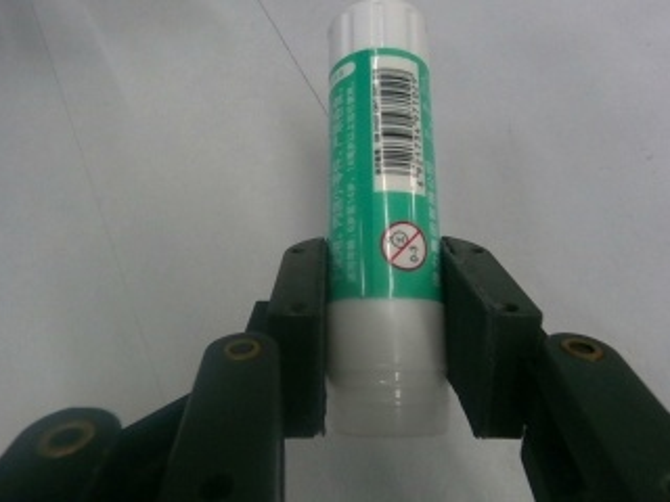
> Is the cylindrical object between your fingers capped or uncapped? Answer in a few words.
It is capped.
> Please tell me the depth of the glue stick near (384, 224) as seen from the camera. A rough figure will do.
0.08 metres.
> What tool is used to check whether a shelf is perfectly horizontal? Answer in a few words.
A spirit level.
> I'm wondering how far the spot at pixel (380, 153) is from the spot at pixel (310, 201). A rough figure will do.
0.08 metres.
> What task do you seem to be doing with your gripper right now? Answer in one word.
Grasping
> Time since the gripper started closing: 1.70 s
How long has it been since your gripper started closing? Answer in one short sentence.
It has been 1.70 s since the gripper started closing.
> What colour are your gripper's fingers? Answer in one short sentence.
Your gripper's fingers are black.
